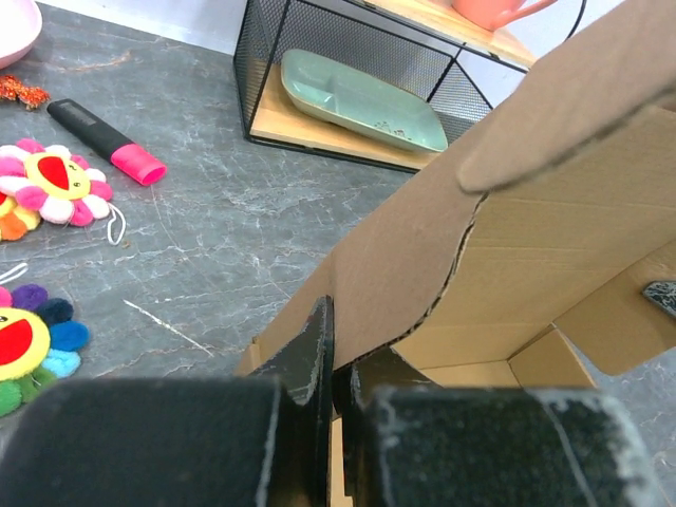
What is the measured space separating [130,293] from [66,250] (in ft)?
0.17

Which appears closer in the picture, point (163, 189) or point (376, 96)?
point (163, 189)

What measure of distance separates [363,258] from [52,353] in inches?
8.06

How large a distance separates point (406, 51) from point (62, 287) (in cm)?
51.0

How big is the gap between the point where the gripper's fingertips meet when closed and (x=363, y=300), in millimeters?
49

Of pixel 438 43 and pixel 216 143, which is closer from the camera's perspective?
pixel 216 143

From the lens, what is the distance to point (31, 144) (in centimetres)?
28.0

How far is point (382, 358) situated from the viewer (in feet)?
0.30

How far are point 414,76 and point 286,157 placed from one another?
0.28 metres

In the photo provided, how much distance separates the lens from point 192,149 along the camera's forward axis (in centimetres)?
38.3

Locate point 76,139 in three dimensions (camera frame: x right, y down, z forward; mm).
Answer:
(-217, -93, 333)

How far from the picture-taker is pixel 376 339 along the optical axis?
0.09 m

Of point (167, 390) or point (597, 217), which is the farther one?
point (597, 217)

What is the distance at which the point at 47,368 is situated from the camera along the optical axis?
0.22 metres

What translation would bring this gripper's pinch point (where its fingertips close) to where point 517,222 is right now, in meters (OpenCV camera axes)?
(0.086, -0.034, 0.053)

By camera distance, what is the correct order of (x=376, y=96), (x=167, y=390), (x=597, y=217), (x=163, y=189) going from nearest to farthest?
(x=167, y=390), (x=597, y=217), (x=163, y=189), (x=376, y=96)

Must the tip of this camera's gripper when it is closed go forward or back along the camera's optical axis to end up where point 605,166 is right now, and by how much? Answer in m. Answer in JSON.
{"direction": "forward", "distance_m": 0.030}

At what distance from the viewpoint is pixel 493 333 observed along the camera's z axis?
1.012ft

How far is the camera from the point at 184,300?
0.931 feet

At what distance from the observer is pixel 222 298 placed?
0.30 meters

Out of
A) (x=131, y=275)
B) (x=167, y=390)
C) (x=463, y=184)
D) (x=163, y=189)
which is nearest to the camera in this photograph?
(x=167, y=390)

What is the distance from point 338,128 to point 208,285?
26.6 cm

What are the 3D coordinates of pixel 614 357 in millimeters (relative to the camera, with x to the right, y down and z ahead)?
(197, 75, 298)

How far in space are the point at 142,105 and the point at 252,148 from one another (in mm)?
110

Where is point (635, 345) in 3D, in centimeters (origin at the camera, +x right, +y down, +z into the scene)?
(20.5, 6.4, 28.8)

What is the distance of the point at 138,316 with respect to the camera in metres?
0.26

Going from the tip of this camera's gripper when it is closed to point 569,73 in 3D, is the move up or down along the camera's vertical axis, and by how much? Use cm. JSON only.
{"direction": "up", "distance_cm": 5.0}
